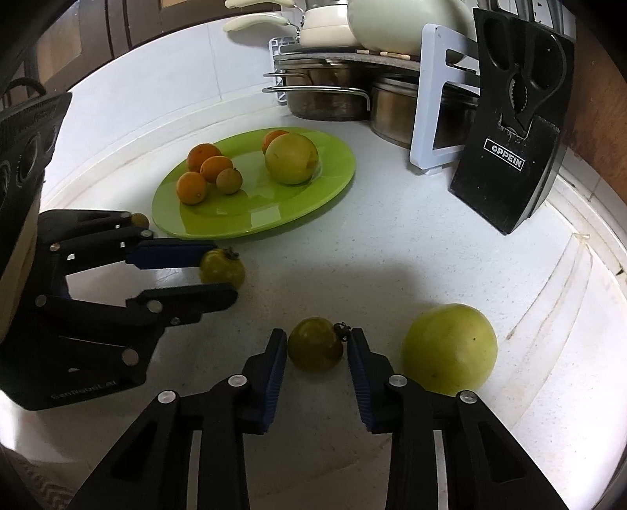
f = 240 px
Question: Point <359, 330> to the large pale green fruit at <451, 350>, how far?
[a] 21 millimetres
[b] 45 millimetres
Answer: [b]

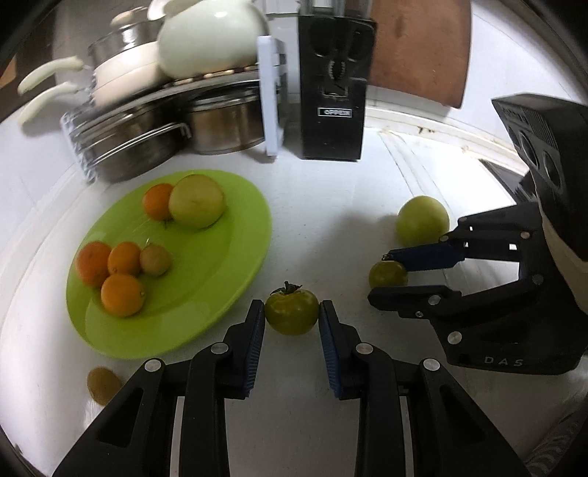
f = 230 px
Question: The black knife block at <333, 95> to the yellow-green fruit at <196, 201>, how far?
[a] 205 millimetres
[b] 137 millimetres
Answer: [a]

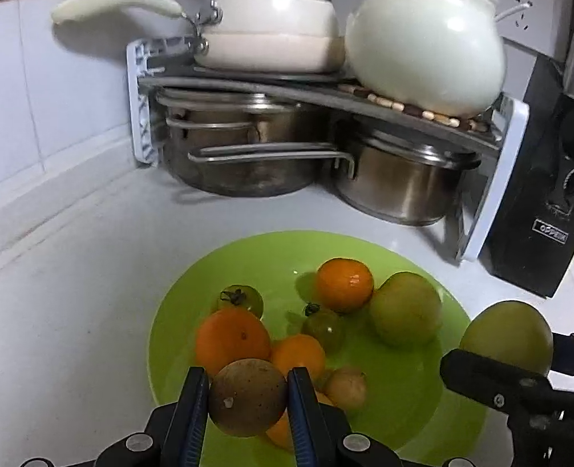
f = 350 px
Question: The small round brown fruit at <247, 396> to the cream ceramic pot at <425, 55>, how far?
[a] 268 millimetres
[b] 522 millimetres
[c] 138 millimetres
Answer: [a]

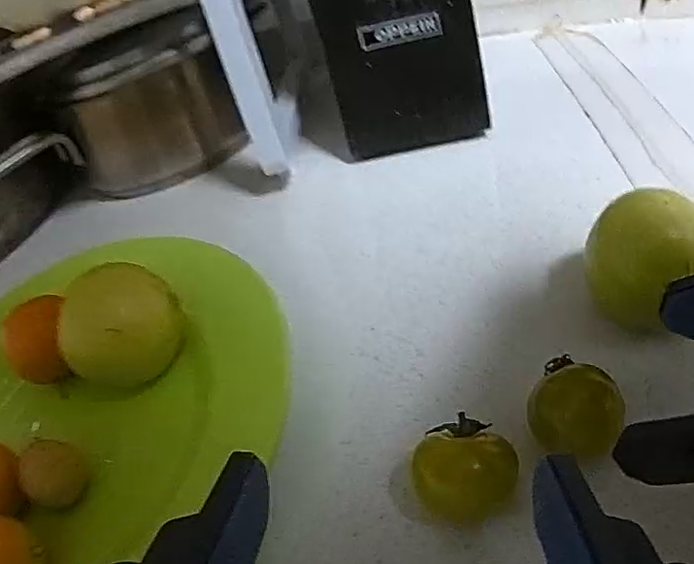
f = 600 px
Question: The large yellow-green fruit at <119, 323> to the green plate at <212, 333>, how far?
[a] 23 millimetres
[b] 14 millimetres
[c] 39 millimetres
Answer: [c]

